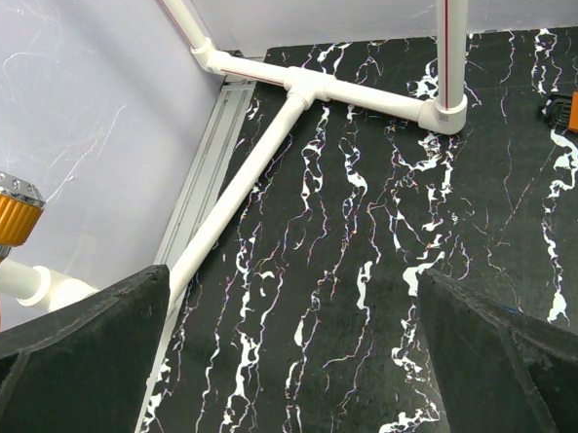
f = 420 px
Guess how far the point at (318, 422) is from the lens.
=> about 385 mm
Which lies at the greater depth: the point at (541, 273) or the point at (393, 218)?
=> the point at (393, 218)
delta depth the point at (76, 173) vs the point at (22, 235)?
=> about 266 mm
Could you tell me how far apart the point at (318, 422) and the point at (22, 235) really are?
=> about 301 mm
